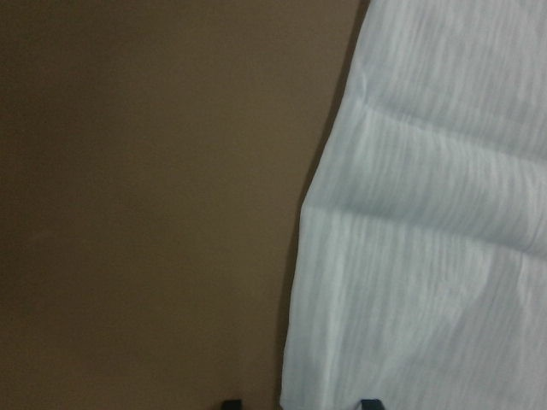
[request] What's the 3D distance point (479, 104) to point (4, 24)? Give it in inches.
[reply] ~7.3 inches
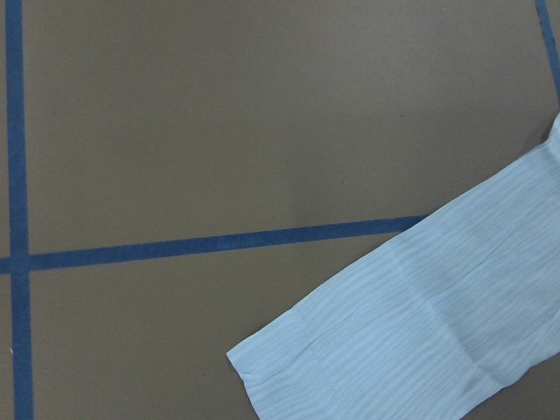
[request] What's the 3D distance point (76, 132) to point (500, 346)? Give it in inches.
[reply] ~12.4 inches
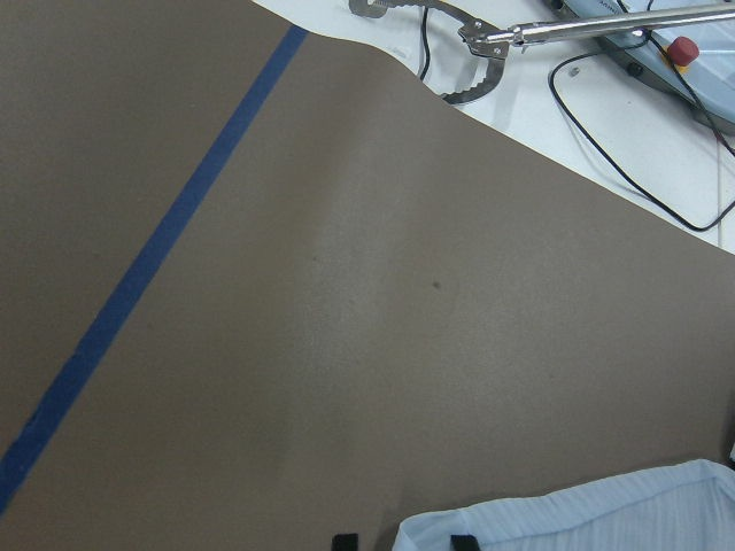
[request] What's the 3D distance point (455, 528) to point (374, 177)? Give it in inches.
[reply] ~6.6 inches
